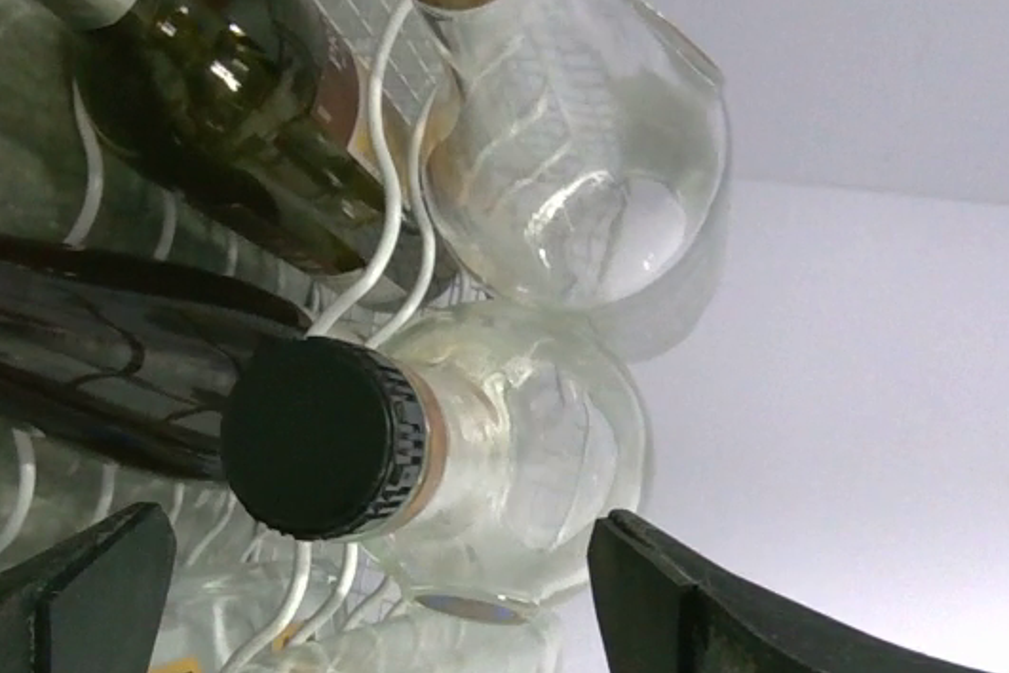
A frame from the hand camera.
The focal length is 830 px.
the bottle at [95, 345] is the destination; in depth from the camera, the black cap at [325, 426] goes farther
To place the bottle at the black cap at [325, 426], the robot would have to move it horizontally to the right in the image.
